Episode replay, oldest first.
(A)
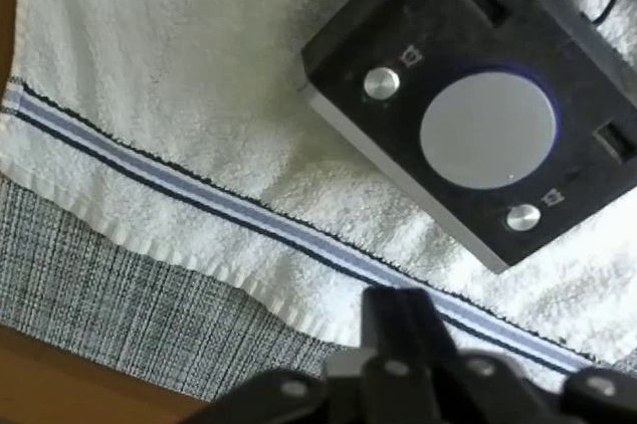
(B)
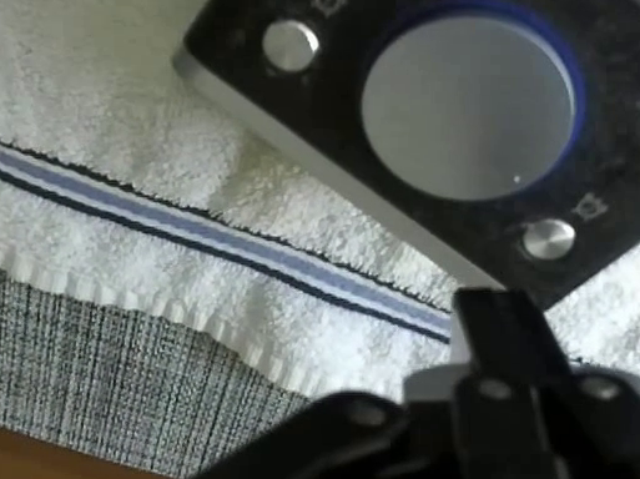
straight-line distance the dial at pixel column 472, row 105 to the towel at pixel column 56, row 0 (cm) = 13
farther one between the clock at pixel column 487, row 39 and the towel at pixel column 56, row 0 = towel
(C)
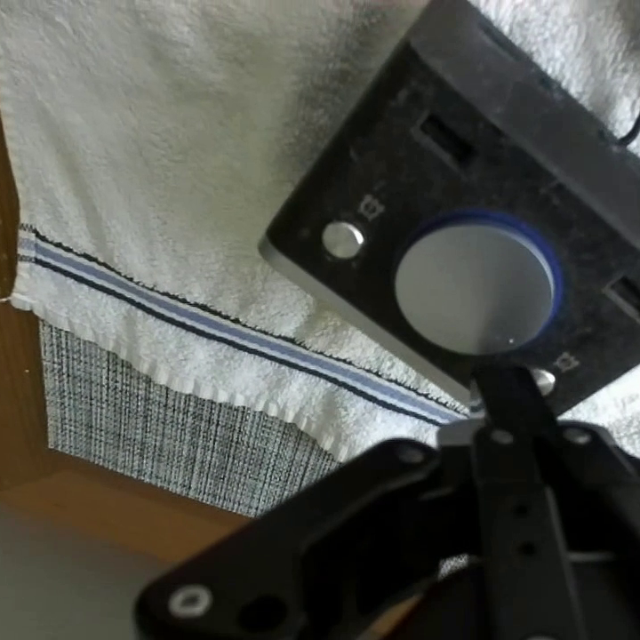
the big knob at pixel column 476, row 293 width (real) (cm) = 4
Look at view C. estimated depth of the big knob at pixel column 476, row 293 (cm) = 16
